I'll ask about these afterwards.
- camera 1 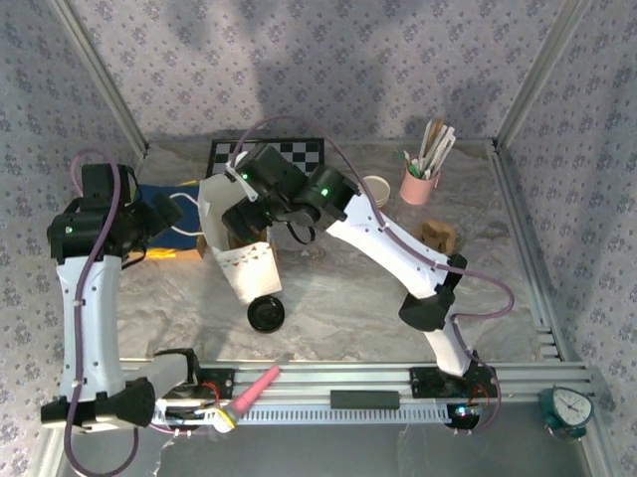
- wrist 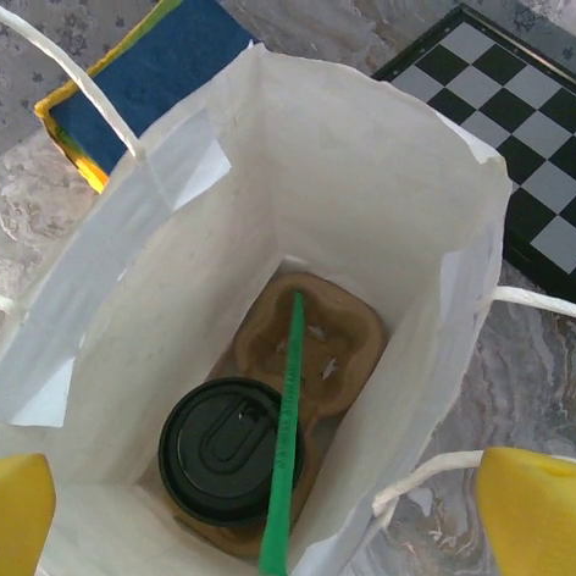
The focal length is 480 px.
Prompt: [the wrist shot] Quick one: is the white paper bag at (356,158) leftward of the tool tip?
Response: No

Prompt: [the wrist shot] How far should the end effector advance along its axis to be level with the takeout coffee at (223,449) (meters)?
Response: 0.142 m

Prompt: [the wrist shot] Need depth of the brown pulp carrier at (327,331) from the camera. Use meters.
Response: 0.409 m

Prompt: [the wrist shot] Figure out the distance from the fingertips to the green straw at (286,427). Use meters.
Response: 0.189 m

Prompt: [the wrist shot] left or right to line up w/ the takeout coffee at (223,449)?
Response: Left

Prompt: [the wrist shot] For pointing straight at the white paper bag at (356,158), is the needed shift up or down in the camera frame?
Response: Up

